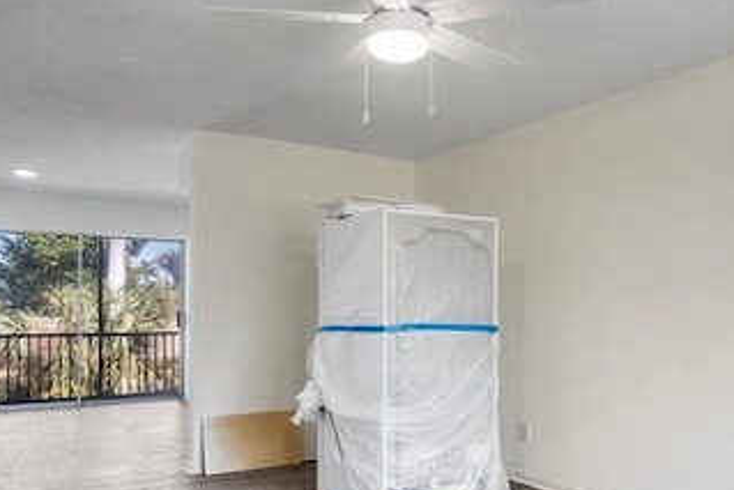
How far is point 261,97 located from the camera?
12.3 feet

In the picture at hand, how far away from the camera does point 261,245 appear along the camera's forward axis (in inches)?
181

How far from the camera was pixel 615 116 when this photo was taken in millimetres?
3694

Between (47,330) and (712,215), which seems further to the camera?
(47,330)

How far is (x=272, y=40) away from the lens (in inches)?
118

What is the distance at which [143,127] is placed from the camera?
4.37m

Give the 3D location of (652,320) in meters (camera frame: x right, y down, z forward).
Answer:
(1.54, 0.43, 3.36)

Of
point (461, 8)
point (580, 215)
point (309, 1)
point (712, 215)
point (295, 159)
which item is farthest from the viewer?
point (295, 159)

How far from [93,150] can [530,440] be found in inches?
155

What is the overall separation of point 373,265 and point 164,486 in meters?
2.06

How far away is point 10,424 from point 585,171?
18.8 feet

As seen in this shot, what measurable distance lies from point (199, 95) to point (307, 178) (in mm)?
1297

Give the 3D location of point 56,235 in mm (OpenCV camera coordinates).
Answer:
(-3515, -70, 7052)

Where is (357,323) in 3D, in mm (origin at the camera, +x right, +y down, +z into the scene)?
(-51, 442, 3375)

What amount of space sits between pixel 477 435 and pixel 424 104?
1.97 metres

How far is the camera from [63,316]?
7103 mm

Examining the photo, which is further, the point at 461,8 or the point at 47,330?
the point at 47,330

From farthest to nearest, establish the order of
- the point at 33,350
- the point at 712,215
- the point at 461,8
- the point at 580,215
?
the point at 33,350
the point at 580,215
the point at 712,215
the point at 461,8

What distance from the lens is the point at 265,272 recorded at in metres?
4.61

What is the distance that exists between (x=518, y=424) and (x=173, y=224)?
5081 mm

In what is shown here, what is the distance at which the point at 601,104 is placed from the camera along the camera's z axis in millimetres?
3780

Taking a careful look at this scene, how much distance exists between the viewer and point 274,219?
4.68 metres

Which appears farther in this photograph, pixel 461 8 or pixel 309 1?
pixel 309 1
